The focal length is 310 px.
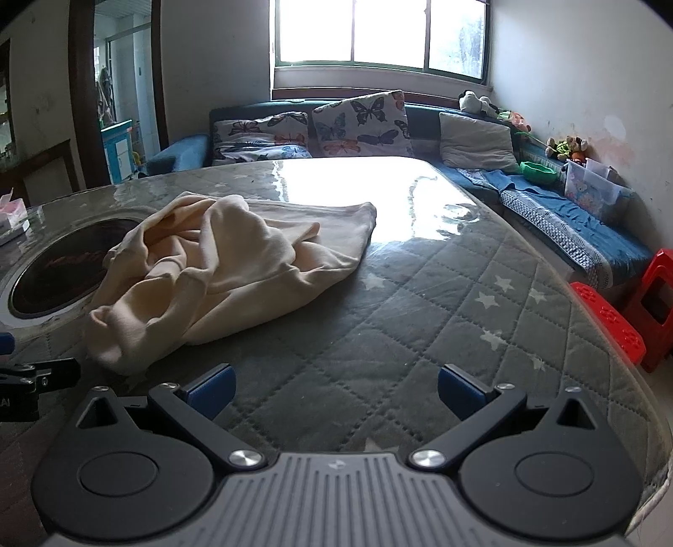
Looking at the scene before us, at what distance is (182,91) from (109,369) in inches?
88.13

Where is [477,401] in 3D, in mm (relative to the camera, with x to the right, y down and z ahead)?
(43, 34, 86)

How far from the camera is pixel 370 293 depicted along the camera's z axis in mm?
241

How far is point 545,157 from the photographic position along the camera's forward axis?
5.427 feet

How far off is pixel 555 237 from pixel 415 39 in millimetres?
2272

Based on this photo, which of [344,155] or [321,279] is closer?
[321,279]

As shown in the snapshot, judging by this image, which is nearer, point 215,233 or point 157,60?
point 215,233

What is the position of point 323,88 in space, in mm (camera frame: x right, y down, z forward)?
(-107, -1582, 2050)

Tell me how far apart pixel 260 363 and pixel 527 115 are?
2.82 meters

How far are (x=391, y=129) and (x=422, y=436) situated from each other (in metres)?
1.97

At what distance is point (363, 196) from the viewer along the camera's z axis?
1.365 feet

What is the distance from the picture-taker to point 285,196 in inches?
16.42

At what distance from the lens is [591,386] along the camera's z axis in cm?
16.4

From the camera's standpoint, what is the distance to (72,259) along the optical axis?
300mm

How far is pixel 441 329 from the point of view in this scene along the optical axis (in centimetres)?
21.1

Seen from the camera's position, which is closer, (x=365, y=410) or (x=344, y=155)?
(x=365, y=410)

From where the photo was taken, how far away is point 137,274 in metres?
0.20

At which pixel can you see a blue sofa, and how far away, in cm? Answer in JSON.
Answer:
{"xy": [567, 227], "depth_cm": 113.1}

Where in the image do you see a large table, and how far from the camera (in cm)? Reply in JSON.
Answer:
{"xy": [420, 303], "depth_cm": 23.3}
